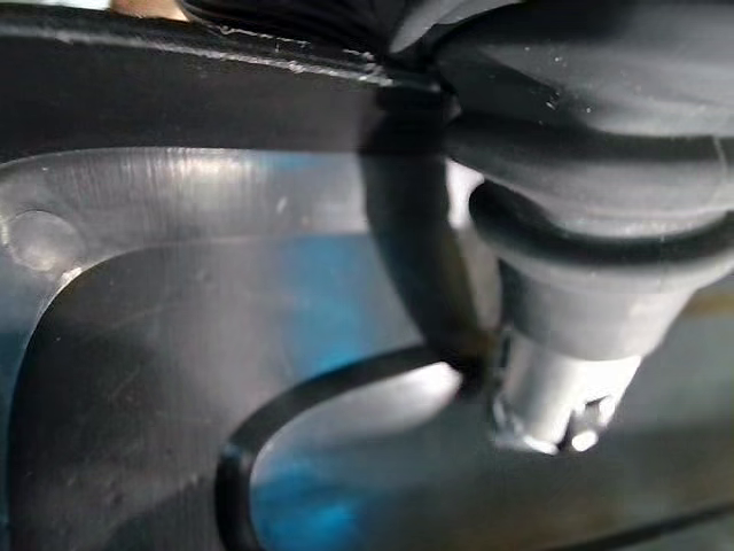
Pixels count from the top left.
Range to the point at column 85, row 146?
a. 12 centimetres b. 7 centimetres c. 4 centimetres
Answer:
b
I need to know which is nearer the camera, the point at column 287, row 195 or the point at column 181, row 102.
a. the point at column 287, row 195 b. the point at column 181, row 102
Answer:
b
For this image, determine the depth of the point at column 342, row 22.
a. 32 centimetres b. 15 centimetres c. 65 centimetres
Answer:
b
The point at column 361, row 110 — depth?
a. 7 centimetres b. 4 centimetres
Answer:
a
What is the distance between the camera and the point at column 657, row 43?
a. 26 centimetres b. 17 centimetres c. 7 centimetres d. 11 centimetres
Answer:
c
Find the real distance, not the image one, between the point at column 657, row 43 and the point at column 85, row 146.
a. 6 centimetres b. 12 centimetres
Answer:
b
the depth at the point at column 17, row 473?
a. 16 centimetres b. 53 centimetres c. 8 centimetres d. 29 centimetres
Answer:
c
